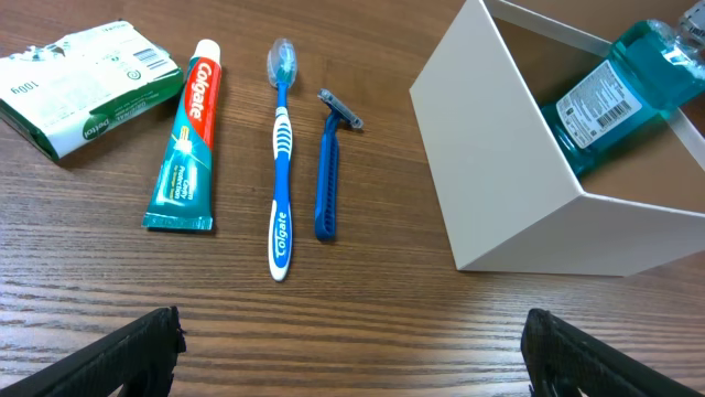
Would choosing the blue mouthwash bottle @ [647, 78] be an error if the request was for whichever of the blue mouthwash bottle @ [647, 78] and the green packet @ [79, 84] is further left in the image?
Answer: Yes.
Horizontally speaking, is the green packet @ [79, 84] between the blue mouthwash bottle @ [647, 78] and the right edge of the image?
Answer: No.
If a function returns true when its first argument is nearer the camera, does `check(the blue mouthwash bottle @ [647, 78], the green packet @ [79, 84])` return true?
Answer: No.
